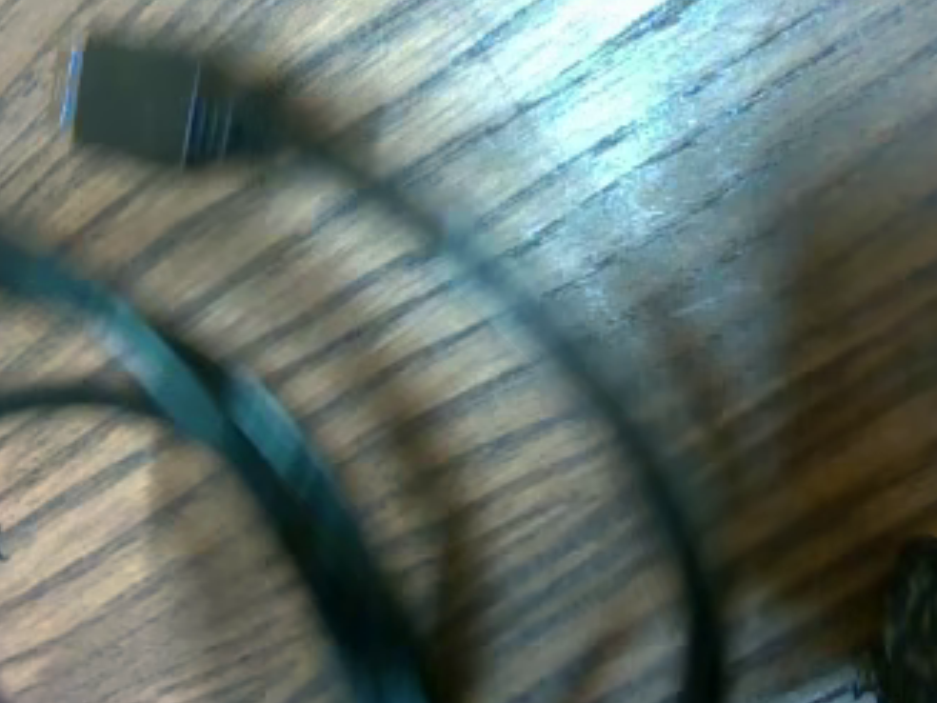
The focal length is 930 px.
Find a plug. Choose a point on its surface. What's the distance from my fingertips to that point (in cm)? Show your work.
Where the fingertips would meet: at (438, 583), depth ≈ 9.5 cm
Plug: at (152, 107), depth ≈ 12.6 cm
Ahead = object depth - fingertip depth = 12.6 - 9.5 = 3.1 cm
Right of the fingertips ≈ -3.9 cm
Down from the fingertips ≈ -5.3 cm
Total distance = √(ahead² + right² + down²) = √(3.1² + (-3.9)² + (-5.3)²) = 7.3 cm
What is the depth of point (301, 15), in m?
0.117
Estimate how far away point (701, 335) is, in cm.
10.4
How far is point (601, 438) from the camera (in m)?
0.109
